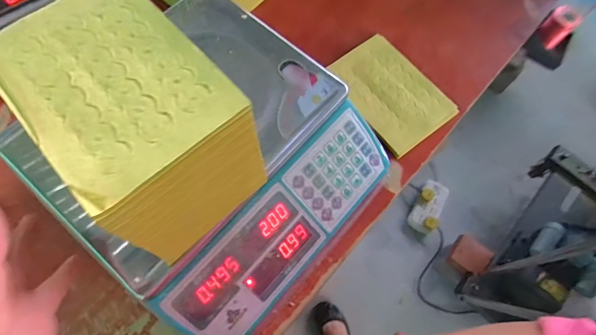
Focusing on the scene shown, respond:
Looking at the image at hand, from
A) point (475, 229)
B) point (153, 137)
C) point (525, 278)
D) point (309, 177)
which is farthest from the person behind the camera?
point (475, 229)

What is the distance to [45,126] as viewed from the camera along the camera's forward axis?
0.226 meters

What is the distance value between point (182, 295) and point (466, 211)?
145.6 cm

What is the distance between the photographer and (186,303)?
1.113 ft

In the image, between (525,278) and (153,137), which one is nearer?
(153,137)

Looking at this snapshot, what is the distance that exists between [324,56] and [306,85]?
0.599 ft

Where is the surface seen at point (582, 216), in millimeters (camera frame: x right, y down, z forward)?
(1009, 172, 1270)

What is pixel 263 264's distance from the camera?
1.221ft

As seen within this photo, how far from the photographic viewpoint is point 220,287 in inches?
13.93

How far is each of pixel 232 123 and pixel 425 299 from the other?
1246 millimetres

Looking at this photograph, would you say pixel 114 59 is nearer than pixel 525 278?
Yes

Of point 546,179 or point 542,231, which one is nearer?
point 542,231

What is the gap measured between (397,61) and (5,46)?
438mm

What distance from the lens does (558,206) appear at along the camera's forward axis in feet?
4.270

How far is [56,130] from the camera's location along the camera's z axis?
8.92 inches

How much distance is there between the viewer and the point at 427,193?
4.327 feet

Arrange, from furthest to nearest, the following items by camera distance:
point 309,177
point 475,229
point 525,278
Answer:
point 475,229 → point 525,278 → point 309,177

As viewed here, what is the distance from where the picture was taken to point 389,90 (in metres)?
0.493

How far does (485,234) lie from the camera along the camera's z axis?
4.918ft

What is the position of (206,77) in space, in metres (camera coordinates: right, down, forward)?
(-0.062, -0.061, 0.243)

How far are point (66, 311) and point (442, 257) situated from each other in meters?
1.141

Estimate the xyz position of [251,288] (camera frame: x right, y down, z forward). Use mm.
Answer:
(-47, 124, 368)

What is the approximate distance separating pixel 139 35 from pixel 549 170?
1479 mm
